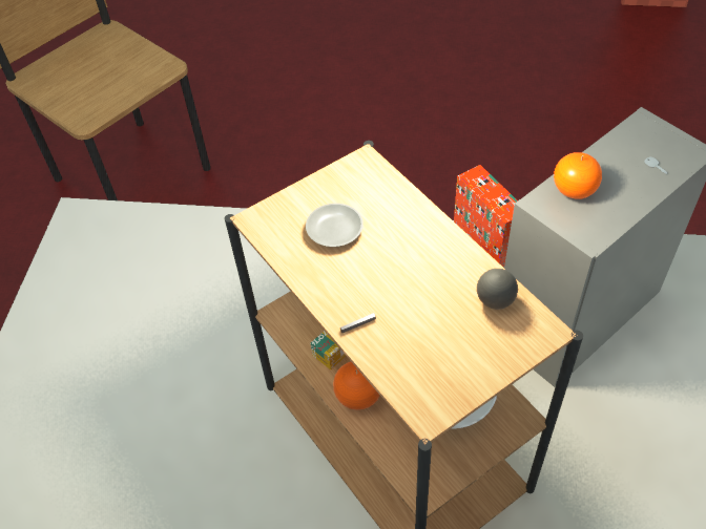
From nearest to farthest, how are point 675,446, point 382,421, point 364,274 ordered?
point 364,274, point 382,421, point 675,446

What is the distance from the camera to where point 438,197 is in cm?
288.0

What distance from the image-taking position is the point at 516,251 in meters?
1.475

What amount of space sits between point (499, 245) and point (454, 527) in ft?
1.911

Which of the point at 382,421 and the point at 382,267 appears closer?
the point at 382,267

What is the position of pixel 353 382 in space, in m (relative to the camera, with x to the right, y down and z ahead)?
(0.001, 0.185, 1.289)

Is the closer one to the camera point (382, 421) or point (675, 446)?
point (382, 421)

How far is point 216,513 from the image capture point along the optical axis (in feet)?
4.966

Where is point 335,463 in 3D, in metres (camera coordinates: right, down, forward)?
(-0.033, 0.376, 1.555)

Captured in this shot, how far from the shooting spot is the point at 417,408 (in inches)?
41.32

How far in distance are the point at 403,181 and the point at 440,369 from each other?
0.349m

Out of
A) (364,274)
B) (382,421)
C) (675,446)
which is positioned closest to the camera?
(364,274)

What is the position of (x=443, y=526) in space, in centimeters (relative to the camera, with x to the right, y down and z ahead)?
(16.3, 46.9, 147.0)

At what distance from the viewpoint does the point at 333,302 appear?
1.159 m

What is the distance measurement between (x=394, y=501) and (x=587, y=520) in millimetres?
350

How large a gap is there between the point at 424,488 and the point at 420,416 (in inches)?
4.95

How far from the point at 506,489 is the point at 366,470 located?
262mm

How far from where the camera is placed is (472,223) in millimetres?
1781

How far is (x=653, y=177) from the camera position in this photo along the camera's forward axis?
55.94 inches

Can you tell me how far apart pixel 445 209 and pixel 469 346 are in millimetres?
1775

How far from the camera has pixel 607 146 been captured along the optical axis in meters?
1.474

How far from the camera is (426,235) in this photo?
1.228m
